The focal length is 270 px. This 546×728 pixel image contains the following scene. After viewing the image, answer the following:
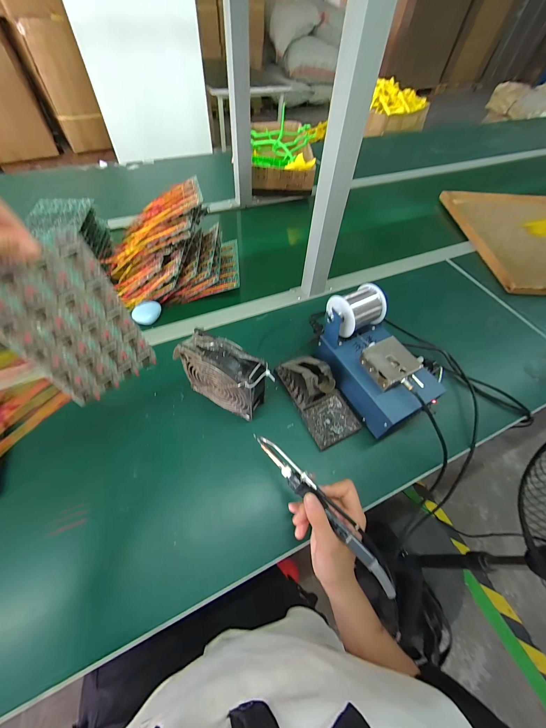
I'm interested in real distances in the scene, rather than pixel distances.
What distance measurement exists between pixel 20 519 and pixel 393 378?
53.2 centimetres

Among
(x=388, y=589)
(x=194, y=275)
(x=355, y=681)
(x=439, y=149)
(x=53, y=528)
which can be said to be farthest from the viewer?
(x=439, y=149)

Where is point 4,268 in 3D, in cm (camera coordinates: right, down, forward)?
(-21.3, -7.6, 21.3)

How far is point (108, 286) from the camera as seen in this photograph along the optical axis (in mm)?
274

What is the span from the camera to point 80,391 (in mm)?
310

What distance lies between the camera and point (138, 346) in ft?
1.102

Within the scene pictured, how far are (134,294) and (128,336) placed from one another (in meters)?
0.304

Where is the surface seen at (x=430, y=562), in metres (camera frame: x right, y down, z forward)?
(0.491, 0.616, 0.836)

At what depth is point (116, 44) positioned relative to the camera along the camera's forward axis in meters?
1.619

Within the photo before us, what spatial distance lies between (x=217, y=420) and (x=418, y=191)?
103.7 cm

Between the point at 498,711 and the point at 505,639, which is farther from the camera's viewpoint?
the point at 505,639

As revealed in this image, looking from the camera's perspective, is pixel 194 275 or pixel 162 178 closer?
pixel 194 275

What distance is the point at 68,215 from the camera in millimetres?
516

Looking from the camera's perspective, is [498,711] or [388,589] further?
[498,711]

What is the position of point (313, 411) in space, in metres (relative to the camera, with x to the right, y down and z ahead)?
(0.067, 0.078, 0.445)

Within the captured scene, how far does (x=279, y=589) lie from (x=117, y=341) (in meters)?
0.461

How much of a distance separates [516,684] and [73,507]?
4.361 ft

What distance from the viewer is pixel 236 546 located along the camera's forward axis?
370mm

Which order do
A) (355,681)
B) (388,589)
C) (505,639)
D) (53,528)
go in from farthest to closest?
(505,639) > (53,528) > (388,589) > (355,681)

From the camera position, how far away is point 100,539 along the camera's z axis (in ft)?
1.163

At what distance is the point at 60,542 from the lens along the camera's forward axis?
0.341 meters

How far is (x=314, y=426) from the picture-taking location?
43.1 centimetres

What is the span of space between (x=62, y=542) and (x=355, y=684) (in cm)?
35.9
